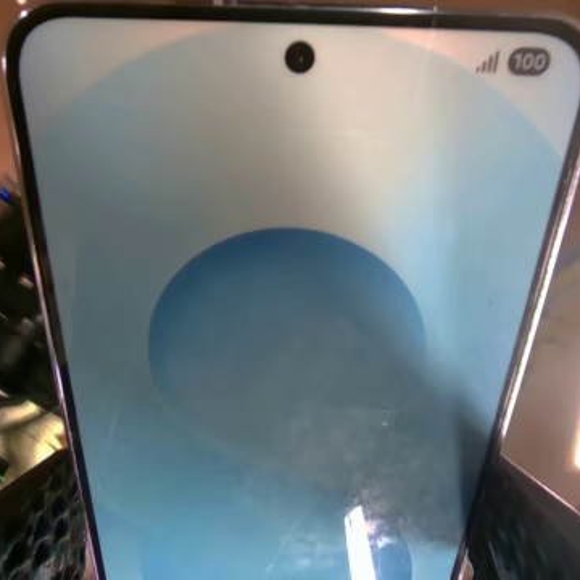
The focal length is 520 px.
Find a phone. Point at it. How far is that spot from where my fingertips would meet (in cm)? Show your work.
Where the fingertips would meet: pixel (274, 476), depth ≈ 9.5 cm
Phone: pixel (302, 163), depth ≈ 6.6 cm
Ahead = object depth - fingertip depth = 6.6 - 9.5 = -2.9 cm
Right of the fingertips ≈ 0.4 cm
Down from the fingertips ≈ -5.0 cm
Distance = √(ahead² + right² + down²) = √((-2.9)² + 0.4² + (-5.0)²) = 5.8 cm
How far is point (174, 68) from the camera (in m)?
0.06
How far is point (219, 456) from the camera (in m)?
0.09
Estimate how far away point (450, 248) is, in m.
0.07
